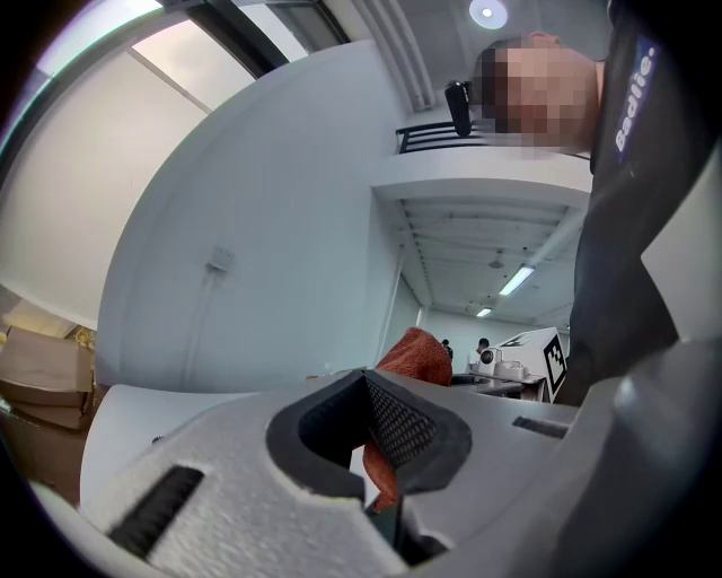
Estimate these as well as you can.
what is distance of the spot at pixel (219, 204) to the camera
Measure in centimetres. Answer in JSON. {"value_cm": 52.7}
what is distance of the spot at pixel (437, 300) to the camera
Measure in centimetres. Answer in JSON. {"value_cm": 464.9}
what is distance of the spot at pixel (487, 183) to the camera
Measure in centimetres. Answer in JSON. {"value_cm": 106.6}
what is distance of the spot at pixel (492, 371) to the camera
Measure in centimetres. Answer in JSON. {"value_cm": 16.6}
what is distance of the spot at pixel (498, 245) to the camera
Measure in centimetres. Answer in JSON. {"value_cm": 196.4}
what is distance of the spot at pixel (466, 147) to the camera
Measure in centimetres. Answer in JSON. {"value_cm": 118.0}
